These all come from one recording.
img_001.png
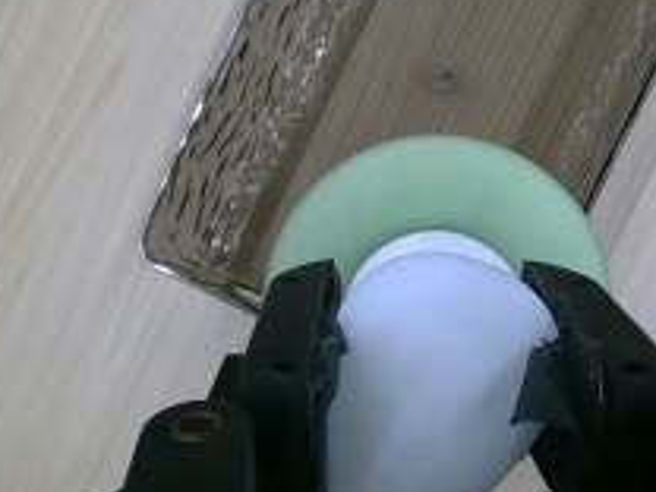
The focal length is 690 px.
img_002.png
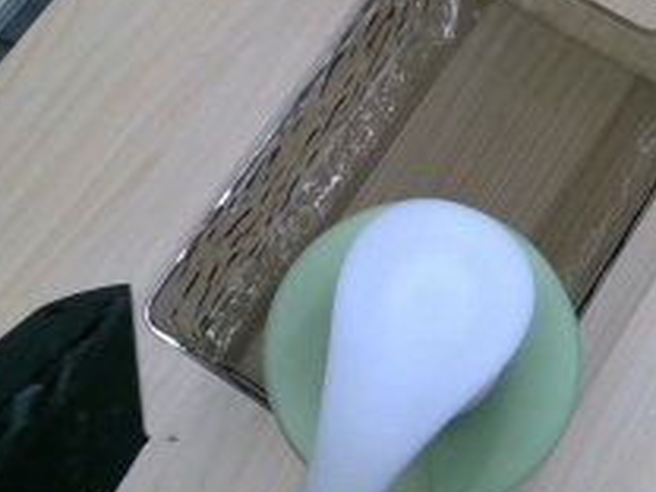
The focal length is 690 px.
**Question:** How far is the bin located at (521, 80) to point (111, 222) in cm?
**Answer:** Best guess: 24.1 cm.

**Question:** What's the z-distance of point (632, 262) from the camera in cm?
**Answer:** It's roughly 34.8 cm from the lens.

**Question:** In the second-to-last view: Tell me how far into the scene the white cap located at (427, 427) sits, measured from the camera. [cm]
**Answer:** The white cap located at (427, 427) sits about 9.3 cm away.

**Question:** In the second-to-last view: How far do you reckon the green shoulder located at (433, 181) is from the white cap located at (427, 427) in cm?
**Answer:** ~7.3 cm

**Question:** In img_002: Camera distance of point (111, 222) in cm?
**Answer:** 38.9 cm or so.

